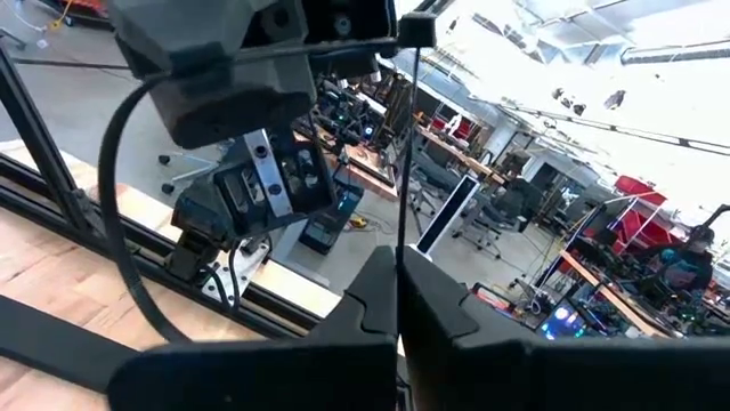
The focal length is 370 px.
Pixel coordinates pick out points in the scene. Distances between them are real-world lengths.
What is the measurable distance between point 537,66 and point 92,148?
16.263ft

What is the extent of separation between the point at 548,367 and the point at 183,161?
115.51 inches

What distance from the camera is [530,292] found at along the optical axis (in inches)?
158.20

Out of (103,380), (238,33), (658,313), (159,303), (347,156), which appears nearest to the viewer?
(238,33)

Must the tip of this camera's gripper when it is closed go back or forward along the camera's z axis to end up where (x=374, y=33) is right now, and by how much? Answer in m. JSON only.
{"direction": "forward", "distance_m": 0.071}

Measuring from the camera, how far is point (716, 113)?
3.670 meters

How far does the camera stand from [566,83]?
15.709 ft

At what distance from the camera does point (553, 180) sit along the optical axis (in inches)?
190.09

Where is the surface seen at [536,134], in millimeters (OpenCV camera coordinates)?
(2307, -921, 4858)

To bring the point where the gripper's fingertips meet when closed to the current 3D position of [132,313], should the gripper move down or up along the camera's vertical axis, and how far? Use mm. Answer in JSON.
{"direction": "down", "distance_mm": 114}

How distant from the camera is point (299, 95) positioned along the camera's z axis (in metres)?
0.153

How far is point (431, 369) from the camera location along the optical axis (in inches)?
2.80

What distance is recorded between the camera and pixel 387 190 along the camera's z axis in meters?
2.064

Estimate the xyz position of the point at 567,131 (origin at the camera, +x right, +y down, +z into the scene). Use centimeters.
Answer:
(267.4, -93.7, 477.5)

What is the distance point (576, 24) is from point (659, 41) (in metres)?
1.032

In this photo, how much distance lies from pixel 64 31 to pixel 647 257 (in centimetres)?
571.2

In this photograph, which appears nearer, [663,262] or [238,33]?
[238,33]

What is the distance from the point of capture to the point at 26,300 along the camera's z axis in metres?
0.385

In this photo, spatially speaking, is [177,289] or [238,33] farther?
[177,289]

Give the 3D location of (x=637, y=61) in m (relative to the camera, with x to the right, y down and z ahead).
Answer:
(3.143, -1.631, 4.168)

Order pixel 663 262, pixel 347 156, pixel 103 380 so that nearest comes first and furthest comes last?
1. pixel 103 380
2. pixel 347 156
3. pixel 663 262

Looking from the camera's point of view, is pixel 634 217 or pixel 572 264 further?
pixel 634 217

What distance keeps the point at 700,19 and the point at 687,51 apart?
35.0cm

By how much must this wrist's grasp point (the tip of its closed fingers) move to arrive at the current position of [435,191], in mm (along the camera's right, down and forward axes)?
(970, -187, 4883)

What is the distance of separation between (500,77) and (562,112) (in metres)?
0.954

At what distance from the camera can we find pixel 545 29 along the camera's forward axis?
4.689 m

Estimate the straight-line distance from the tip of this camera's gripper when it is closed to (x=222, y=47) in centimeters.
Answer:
8.5
